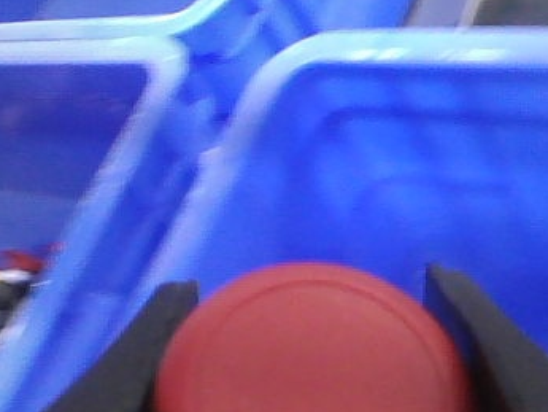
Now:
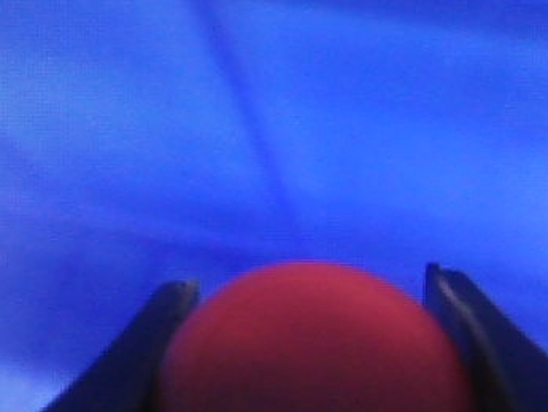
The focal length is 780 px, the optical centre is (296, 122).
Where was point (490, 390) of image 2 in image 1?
on the gripper
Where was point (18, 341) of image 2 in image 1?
hidden
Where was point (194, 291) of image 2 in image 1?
on the gripper
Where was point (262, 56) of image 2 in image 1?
out of view
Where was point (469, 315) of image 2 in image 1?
on the gripper
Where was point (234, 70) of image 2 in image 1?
out of view
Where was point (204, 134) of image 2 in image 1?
out of view
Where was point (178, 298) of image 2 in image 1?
on the gripper
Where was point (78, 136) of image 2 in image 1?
out of view
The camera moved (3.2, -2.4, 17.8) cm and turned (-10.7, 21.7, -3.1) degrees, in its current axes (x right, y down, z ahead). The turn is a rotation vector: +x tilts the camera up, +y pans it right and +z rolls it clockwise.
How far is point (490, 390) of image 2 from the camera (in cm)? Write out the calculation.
Same point in image 1: it moves with the camera, so can't triangulate
Depth by eye ≈ 8.4 cm
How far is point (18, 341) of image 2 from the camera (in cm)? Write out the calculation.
Same point in image 1: hidden, so can't triangulate
Depth by eye ≈ 20.7 cm
